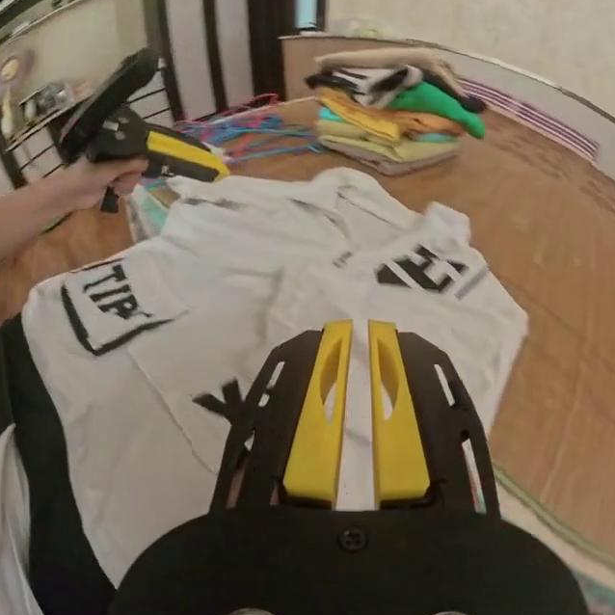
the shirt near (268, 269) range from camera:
14.1 inches
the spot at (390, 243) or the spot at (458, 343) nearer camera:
the spot at (458, 343)
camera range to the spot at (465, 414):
2.6 inches
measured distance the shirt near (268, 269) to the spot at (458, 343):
10.3 inches
